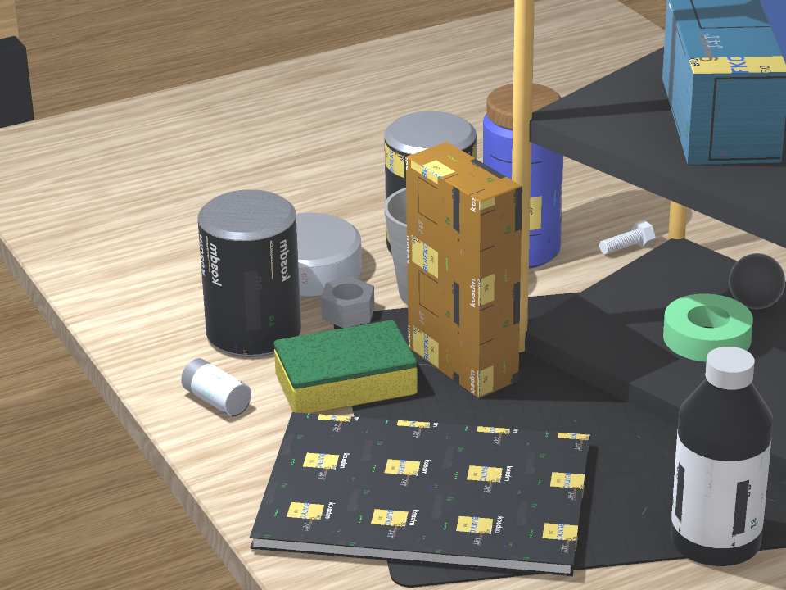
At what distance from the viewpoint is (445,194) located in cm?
148.5

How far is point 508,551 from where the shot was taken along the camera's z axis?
4.500 ft

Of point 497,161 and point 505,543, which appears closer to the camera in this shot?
point 505,543

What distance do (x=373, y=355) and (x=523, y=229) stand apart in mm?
144

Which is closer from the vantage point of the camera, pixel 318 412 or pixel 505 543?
pixel 505 543

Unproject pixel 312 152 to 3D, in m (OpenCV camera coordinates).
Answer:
(-0.073, -0.128, 1.881)

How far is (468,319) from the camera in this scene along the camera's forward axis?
151.5 cm

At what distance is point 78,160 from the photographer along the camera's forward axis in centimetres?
187.6

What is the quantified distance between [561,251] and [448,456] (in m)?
0.32

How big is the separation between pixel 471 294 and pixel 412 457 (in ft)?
0.42

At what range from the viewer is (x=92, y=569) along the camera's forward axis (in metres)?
2.43

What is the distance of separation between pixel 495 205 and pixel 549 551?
0.25 meters

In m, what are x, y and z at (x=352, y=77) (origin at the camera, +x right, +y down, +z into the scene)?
(-0.039, -0.210, 2.013)

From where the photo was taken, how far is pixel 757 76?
4.577 feet

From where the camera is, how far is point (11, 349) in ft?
9.31

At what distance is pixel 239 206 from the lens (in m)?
1.57

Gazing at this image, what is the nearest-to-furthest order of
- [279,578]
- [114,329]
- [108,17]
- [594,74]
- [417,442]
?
[279,578] < [417,442] < [114,329] < [594,74] < [108,17]
